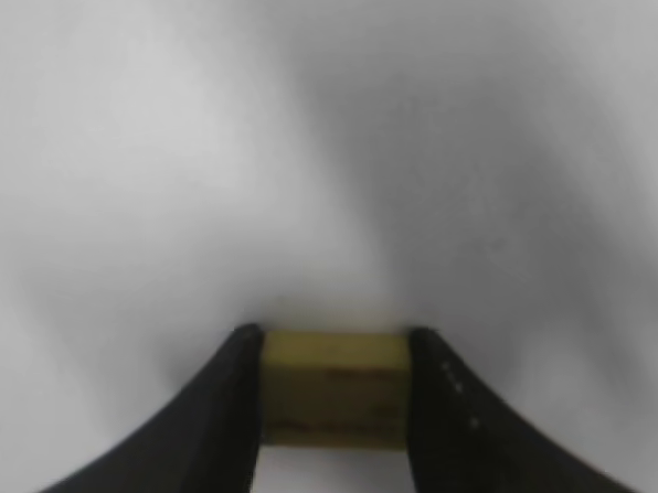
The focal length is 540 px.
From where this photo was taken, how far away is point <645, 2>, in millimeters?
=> It's 98mm away.
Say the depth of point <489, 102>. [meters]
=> It's roughly 0.104m from the lens.
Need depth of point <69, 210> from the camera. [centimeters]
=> That's 11.0cm.
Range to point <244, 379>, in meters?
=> 0.098m.
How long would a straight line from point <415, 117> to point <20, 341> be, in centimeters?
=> I get 9.8cm.
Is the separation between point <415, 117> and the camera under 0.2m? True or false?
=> true
